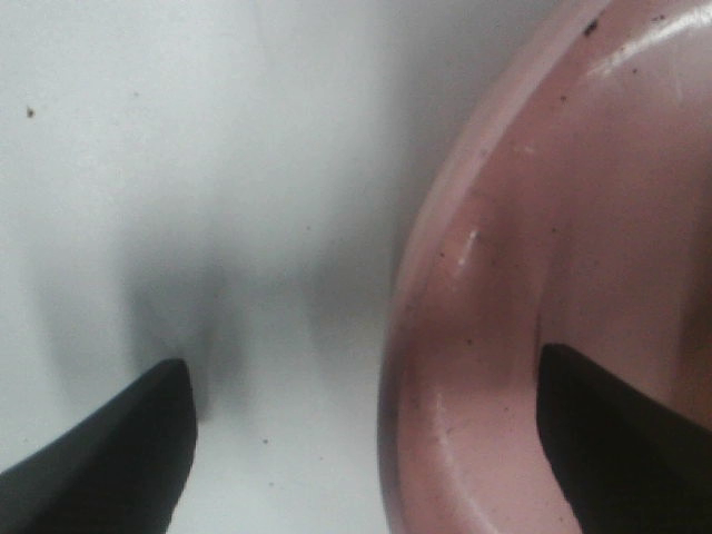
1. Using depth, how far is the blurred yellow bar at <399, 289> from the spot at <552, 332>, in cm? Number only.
not visible
2. Point to the pink plate, then give the depth in cm.
<501, 335>, 11.6 cm
3. How far apart, point to point, are the spot at <518, 284> and the spot at <230, 156>, in cm? Number only.
6.1
